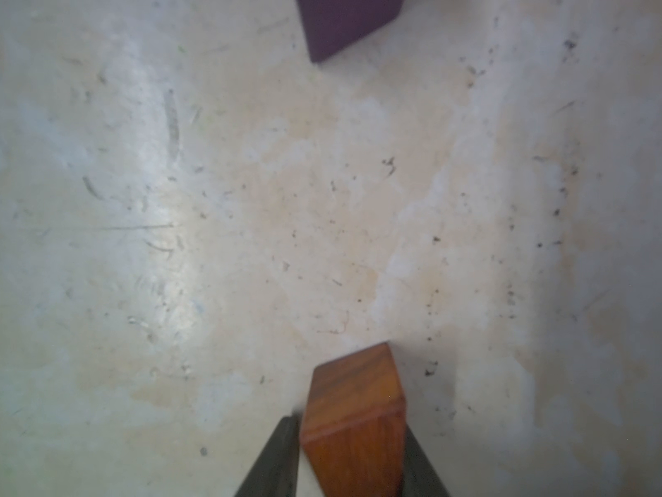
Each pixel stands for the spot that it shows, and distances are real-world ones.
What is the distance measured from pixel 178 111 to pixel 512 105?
0.094 m

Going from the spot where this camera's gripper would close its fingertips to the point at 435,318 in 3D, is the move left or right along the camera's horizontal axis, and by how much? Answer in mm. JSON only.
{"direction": "right", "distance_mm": 28}

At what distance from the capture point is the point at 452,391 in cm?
8.7

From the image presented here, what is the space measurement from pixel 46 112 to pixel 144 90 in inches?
1.19

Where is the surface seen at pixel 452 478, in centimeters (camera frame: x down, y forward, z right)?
(7.5, 9.1, 4.2)

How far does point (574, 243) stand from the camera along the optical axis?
0.079 metres

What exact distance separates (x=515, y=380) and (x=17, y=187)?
16.5 centimetres

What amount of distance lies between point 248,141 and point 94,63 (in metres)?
0.046

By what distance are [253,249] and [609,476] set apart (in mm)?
139

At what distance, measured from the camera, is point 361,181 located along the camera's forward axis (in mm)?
82

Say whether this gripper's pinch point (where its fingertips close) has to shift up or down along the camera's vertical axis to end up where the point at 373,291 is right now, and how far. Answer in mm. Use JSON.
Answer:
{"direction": "up", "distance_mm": 43}

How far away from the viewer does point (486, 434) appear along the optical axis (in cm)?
8.8

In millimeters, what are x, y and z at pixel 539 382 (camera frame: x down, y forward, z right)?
(40, 85, 68)

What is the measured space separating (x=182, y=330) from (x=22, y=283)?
0.053m

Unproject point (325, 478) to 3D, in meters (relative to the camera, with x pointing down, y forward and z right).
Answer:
(0.052, 0.065, -0.001)

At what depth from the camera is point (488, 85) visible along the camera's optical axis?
7.6 cm

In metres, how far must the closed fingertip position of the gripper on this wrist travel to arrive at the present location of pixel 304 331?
0.034

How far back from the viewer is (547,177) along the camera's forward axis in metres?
0.078

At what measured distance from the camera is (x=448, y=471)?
0.091 meters

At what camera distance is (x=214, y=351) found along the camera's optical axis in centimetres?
9.2

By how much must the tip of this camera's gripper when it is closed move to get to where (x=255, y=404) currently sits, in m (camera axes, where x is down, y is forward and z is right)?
(-0.006, 0.001, -0.030)

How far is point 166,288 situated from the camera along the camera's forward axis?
3.56 inches
